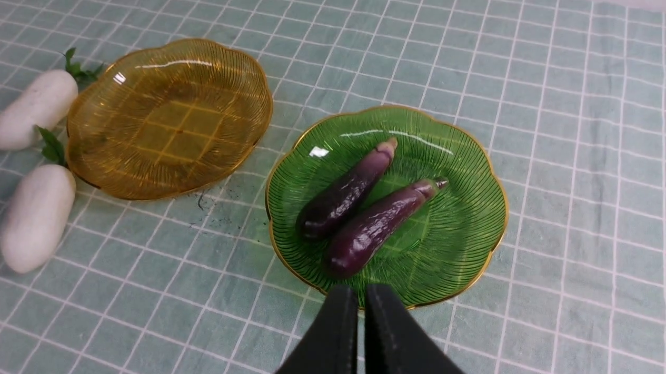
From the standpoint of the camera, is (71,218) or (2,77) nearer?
(71,218)

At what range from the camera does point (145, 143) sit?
61.1 cm

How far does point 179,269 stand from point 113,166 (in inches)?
6.71

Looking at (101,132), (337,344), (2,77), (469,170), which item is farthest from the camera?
(2,77)

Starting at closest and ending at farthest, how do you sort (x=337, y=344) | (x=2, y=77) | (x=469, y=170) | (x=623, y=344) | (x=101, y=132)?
(x=337, y=344)
(x=623, y=344)
(x=469, y=170)
(x=101, y=132)
(x=2, y=77)

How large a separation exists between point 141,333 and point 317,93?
1.168ft

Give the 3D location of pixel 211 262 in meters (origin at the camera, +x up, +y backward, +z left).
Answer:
(-0.080, -0.511, 0.130)

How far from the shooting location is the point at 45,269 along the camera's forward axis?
0.525 metres

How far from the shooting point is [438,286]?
466mm

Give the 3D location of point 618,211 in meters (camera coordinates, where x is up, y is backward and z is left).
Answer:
(-0.027, -0.507, -0.305)

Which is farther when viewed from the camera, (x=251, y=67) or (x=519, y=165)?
(x=251, y=67)

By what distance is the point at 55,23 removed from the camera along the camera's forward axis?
0.763 meters

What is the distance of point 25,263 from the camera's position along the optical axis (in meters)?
0.501

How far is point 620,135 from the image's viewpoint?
56.1 centimetres

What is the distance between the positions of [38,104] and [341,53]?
0.392 meters

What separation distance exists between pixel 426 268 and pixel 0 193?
1.684 feet

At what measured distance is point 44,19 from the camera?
0.770m

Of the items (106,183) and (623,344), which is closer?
(623,344)

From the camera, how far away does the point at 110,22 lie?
2.468 feet

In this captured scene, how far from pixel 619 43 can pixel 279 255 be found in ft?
1.783

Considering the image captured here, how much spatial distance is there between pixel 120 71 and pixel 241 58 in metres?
0.160

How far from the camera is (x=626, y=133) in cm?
56.3

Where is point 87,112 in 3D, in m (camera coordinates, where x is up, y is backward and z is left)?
(0.093, -0.609, 0.307)
